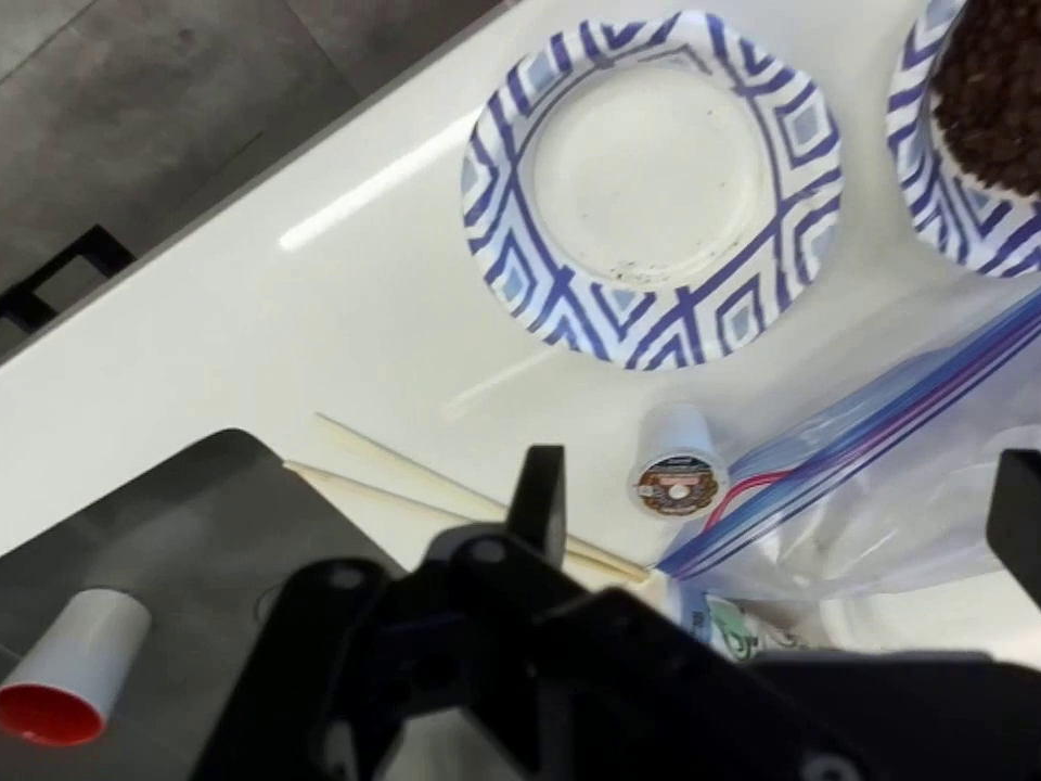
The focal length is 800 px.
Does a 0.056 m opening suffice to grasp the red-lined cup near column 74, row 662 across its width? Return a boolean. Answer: false
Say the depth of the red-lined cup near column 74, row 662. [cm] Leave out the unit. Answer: 69
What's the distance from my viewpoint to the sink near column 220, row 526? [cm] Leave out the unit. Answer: 71
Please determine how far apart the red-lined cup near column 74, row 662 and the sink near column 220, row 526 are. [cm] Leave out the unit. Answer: 16
